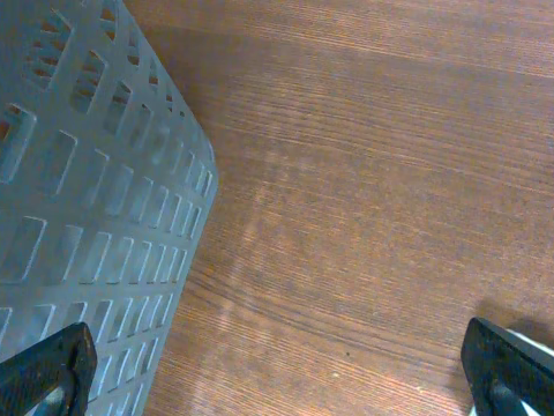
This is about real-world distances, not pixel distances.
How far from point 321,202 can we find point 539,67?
0.747ft

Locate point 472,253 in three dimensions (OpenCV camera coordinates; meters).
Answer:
(0.161, 0.038, 0.305)

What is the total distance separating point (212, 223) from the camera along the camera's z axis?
36.4cm

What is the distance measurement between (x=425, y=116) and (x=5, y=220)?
323 mm

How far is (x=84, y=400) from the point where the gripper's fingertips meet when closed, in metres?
0.05

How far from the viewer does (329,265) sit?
0.33 m

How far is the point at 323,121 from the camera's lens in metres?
0.36

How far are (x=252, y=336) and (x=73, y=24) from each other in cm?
26.8

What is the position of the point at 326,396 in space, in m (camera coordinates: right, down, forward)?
(0.040, 0.155, 0.306)

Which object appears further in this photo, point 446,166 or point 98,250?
point 446,166

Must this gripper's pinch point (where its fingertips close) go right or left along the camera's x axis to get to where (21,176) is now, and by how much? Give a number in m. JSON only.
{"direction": "left", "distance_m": 0.095}

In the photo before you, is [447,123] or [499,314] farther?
[447,123]

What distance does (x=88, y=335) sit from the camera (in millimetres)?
94

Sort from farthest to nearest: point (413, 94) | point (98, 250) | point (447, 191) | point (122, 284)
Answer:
point (413, 94) → point (447, 191) → point (122, 284) → point (98, 250)

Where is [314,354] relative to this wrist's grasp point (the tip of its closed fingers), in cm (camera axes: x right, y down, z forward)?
(3.1, 8.9, 22.0)

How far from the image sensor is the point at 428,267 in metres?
0.31

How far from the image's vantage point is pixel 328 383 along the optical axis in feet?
1.01

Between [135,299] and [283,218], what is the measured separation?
151mm

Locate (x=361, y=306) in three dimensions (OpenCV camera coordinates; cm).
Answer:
(7.1, 8.3, 31.5)

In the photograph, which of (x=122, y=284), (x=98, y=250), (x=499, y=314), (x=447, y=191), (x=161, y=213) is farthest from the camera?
(x=447, y=191)

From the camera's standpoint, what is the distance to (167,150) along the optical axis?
243 mm

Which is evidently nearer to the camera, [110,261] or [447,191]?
[110,261]

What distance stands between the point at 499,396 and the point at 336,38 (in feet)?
1.21

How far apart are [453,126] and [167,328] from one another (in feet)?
1.03

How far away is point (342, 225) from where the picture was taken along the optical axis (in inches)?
13.18

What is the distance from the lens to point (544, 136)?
31.3 centimetres

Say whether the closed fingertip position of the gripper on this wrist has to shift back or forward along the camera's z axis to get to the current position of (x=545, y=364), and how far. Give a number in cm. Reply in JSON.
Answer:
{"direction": "back", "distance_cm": 2.7}
